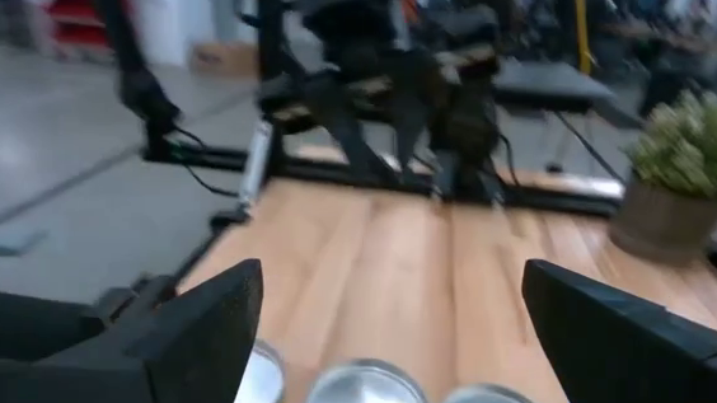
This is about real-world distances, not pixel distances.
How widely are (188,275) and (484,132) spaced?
0.499 metres

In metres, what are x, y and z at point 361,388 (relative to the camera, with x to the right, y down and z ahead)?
(0.002, 0.103, 0.226)

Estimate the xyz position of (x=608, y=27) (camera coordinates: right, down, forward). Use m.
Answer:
(2.771, -1.930, 4.499)

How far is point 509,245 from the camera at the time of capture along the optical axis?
62.3cm

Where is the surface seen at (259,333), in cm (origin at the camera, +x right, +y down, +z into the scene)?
(-10.5, 14.2, 43.9)

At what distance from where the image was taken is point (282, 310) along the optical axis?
1.551ft

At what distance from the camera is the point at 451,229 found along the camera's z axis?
2.153ft

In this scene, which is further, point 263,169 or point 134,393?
point 263,169

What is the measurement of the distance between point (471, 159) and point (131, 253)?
1828 mm

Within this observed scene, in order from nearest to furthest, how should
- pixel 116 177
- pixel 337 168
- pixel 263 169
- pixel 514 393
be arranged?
pixel 514 393 → pixel 263 169 → pixel 337 168 → pixel 116 177

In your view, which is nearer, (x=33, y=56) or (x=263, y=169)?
(x=263, y=169)

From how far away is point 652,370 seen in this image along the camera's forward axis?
66 millimetres

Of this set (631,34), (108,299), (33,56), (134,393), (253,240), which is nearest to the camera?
(134,393)

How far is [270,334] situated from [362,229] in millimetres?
250

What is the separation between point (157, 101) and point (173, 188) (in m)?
1.962

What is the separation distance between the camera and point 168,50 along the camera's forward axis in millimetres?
4927

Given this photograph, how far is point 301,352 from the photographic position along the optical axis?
420 mm

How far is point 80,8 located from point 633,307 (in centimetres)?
597.7

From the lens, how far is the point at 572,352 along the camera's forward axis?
8.6cm

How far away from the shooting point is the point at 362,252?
0.587 metres

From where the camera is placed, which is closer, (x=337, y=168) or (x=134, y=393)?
(x=134, y=393)

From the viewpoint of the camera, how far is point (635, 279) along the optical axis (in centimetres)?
56.4

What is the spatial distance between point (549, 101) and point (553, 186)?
12.44 inches
